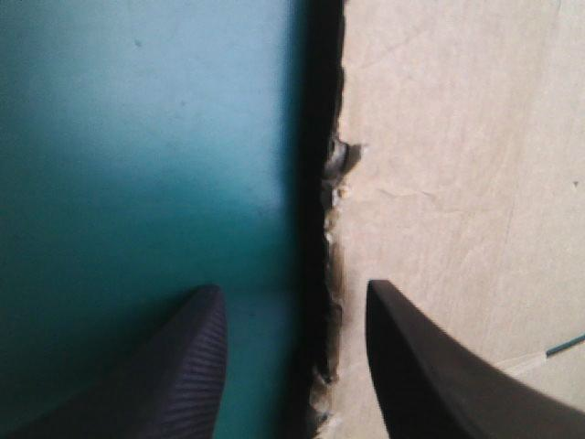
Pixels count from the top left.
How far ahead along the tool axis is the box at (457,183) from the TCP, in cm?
4.3 cm
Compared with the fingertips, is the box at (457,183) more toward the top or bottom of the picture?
top
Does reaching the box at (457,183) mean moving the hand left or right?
right
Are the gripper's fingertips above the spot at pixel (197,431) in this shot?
yes
